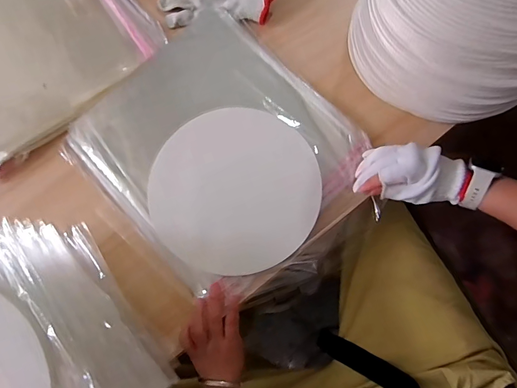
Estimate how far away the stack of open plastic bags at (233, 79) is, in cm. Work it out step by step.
Endpoints: (150, 57), (318, 238)
Physical size ≈ 36.1 cm
Size in the image = √((318 - 150)² + (238 - 57)²) = 247 px
Focal length ≈ 360 px
Depth = focal length · physical size / size in the image = 360 · 36.1 / 247 = 52.6 cm
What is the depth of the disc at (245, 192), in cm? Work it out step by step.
Endpoints: (147, 191), (322, 191)
Physical size ≈ 24.8 cm
Size in the image = 322 - 147 = 175 px
Depth = focal length · physical size / size in the image = 360 · 24.8 / 175 = 51.0 cm
